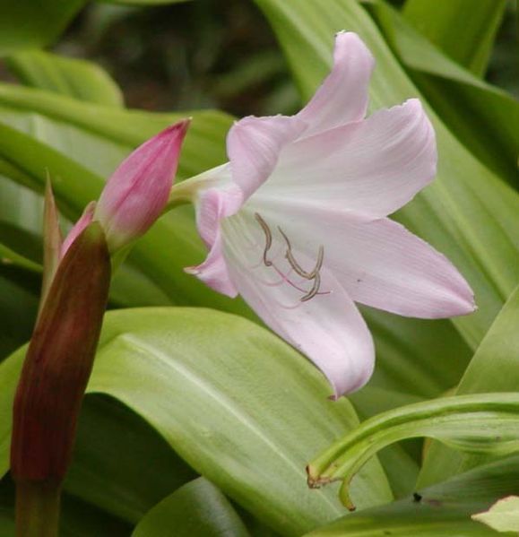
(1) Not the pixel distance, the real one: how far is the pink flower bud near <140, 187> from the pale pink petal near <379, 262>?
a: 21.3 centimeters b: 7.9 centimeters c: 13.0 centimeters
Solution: b
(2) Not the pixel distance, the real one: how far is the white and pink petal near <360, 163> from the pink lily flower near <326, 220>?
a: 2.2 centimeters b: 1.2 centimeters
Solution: a
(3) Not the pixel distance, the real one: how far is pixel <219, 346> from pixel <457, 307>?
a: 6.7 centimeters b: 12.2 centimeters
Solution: b
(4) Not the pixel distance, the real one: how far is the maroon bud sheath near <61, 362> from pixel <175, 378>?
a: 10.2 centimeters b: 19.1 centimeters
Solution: a
